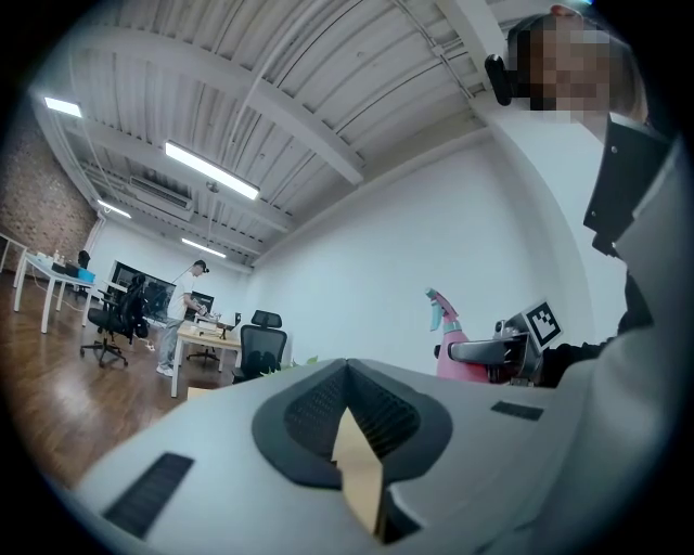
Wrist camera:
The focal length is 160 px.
Depth of pixel (352,170) from the viewer? Answer: 2.39 meters
Depth of pixel (333,348) from the viewer? Answer: 2.14 meters
Depth of pixel (367,299) from the viewer? Answer: 2.01 meters
Depth of pixel (236,293) from the viewer? Answer: 8.05 meters
Depth of pixel (272,136) from the viewer? Answer: 2.23 meters
